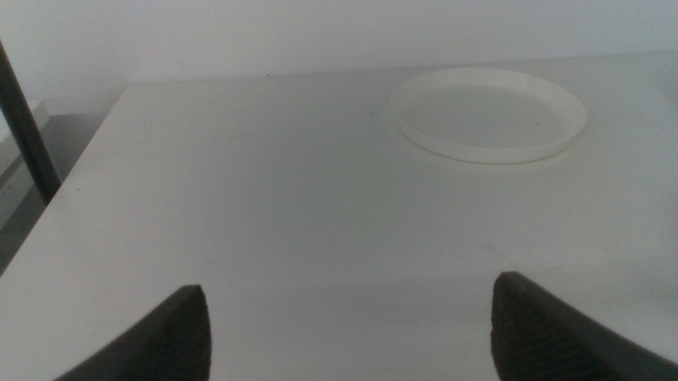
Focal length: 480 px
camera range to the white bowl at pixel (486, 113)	512 mm.
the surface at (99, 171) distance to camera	446 mm.
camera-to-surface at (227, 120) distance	527 mm.
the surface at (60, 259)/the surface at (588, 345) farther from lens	The surface at (60, 259).
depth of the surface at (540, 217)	369 mm.
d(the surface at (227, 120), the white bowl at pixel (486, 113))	280 mm.
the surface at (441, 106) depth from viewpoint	529 mm.
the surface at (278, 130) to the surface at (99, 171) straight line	174 mm.
